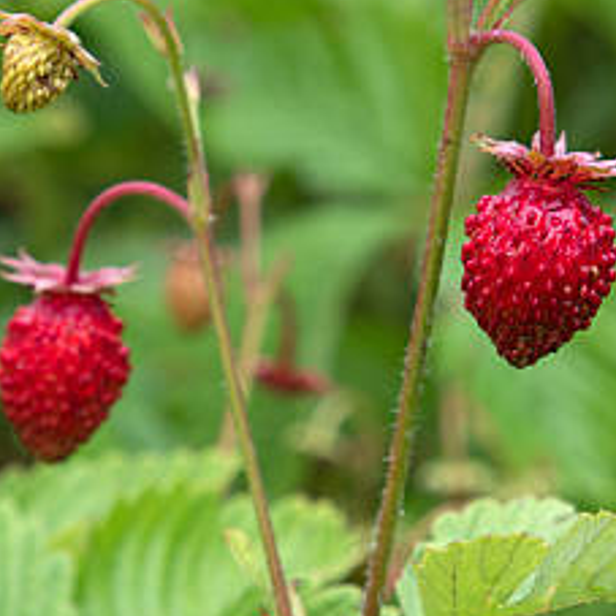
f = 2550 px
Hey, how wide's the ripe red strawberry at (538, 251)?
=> 10 millimeters
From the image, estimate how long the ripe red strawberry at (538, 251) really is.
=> 16 millimeters
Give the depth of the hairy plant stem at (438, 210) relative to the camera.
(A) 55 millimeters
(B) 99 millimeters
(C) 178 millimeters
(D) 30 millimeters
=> C
